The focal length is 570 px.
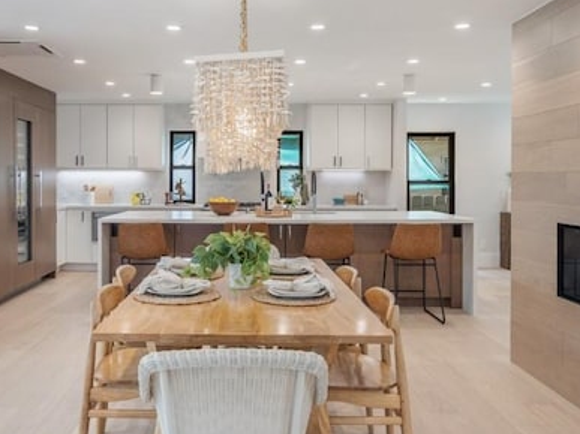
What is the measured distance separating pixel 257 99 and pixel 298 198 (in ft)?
11.8

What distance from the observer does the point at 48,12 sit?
3624mm

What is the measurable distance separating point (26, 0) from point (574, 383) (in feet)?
13.2

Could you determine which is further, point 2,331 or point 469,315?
point 469,315

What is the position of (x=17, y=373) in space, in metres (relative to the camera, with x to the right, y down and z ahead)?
(-1.85, 1.06, 3.81)

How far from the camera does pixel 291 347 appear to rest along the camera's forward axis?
2.40 m

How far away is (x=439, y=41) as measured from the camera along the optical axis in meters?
4.68

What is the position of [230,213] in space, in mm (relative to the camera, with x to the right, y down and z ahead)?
(-610, -43, 5744)

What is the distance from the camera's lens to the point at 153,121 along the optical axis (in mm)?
7887

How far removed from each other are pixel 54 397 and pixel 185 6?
8.43 ft

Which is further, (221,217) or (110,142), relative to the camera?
(110,142)

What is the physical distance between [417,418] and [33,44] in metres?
3.92

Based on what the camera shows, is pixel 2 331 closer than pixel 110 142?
Yes

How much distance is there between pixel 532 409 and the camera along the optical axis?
3534 mm

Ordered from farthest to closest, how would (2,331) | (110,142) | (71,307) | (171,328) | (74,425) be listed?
(110,142) → (71,307) → (2,331) → (74,425) → (171,328)

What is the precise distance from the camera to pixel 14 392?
11.4 ft

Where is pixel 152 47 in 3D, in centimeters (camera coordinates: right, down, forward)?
(-117, -145, 467)

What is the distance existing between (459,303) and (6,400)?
432 cm

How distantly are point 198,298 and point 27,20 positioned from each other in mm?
2514

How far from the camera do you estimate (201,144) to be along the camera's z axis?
135 inches

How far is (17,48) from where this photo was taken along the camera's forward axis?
4520 mm

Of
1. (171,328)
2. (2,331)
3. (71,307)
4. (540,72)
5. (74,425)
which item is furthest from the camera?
(71,307)

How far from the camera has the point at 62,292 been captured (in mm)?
6389
